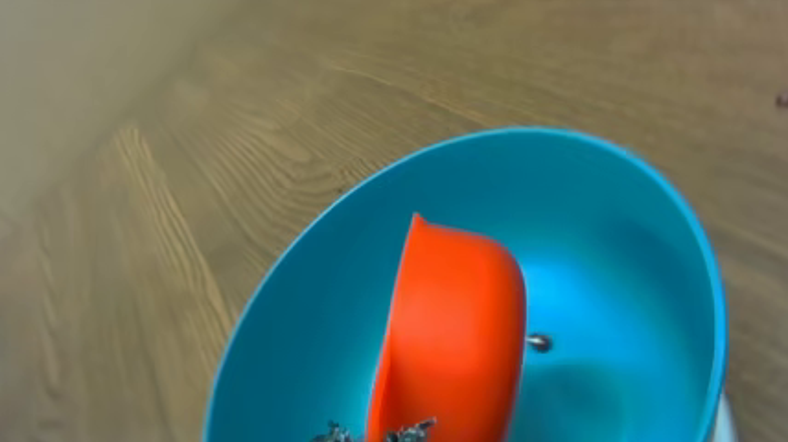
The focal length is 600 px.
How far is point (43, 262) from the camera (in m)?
0.683
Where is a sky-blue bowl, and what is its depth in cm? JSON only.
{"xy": [534, 186], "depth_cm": 21.8}
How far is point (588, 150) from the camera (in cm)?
18.9
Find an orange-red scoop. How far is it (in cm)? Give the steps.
Location: (453, 343)
Edges: (383, 340), (520, 369)
Size in pixels = sqrt((520 - 383)^2 + (369 - 340)^2) = 140 px
Real size ≈ 3.0 cm
Distance = focal length * real size / size in pixels = 600 * 3.0 / 140 = 12.9 cm
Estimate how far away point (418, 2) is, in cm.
57.4
